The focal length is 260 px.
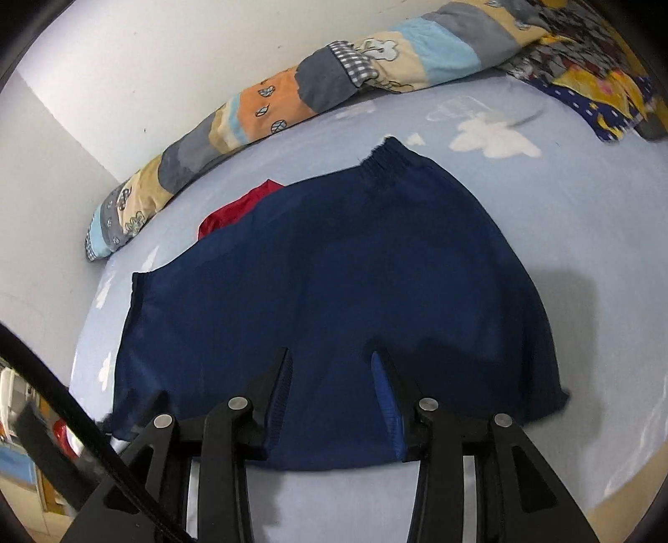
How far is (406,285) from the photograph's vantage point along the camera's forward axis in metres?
0.208

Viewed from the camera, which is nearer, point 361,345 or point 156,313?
point 361,345

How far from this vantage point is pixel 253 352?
23.7 centimetres

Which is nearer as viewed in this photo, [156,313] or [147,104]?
[156,313]

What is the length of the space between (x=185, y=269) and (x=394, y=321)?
13.18 inches

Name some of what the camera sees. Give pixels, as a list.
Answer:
- pale blue bedsheet (563,201)

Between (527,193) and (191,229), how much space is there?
615 millimetres

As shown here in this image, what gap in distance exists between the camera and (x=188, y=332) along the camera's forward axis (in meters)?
0.294

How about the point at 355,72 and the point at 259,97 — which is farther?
the point at 259,97

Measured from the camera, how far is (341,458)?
16.6 cm

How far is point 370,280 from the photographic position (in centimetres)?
22.4

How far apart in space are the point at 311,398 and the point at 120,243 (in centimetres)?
102.0

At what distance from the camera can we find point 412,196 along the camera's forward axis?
0.252m

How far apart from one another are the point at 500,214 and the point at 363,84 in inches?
15.27

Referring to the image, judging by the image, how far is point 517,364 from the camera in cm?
13.9

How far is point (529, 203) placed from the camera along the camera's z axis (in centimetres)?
21.7

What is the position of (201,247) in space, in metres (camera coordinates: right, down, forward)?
(-0.207, -0.063, 0.373)

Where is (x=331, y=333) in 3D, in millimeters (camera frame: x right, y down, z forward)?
(2, 40, 214)
